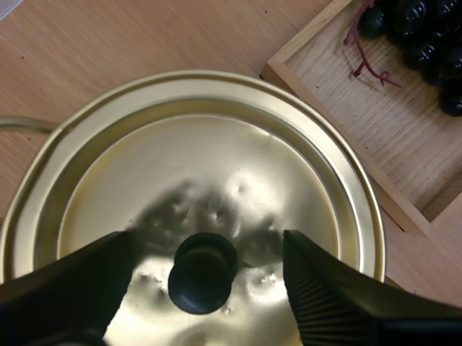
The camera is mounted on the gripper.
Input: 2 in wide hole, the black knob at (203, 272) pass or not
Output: Yes
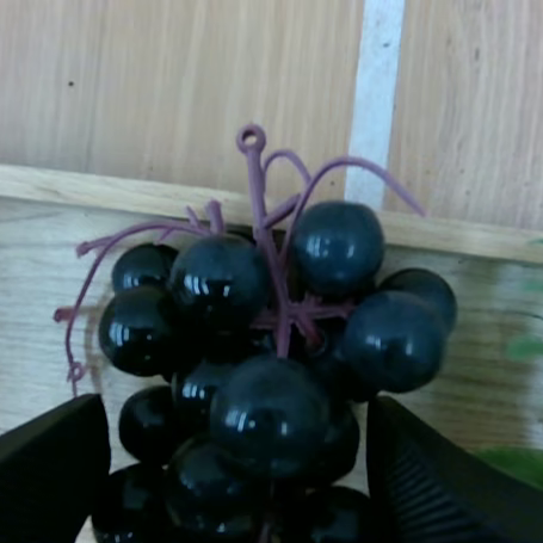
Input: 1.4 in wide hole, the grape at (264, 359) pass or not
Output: Yes
